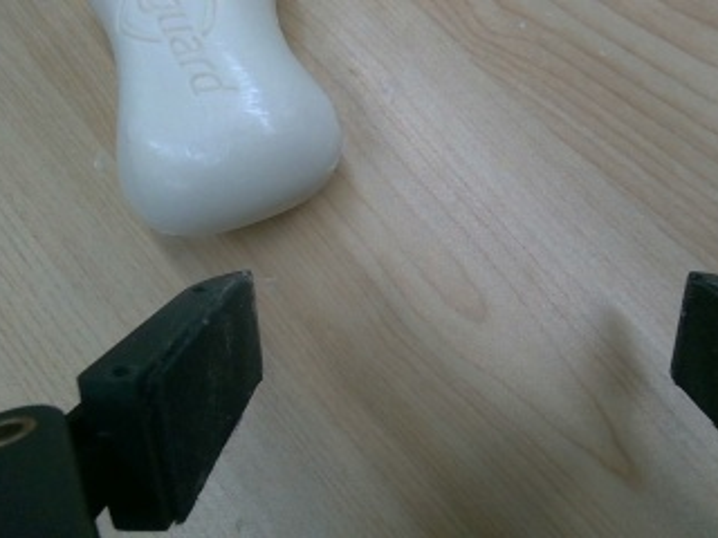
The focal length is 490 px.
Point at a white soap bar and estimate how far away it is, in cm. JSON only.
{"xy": [227, 126], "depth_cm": 10.1}
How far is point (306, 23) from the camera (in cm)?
14.0
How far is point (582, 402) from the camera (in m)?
0.112
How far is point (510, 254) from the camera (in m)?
0.121
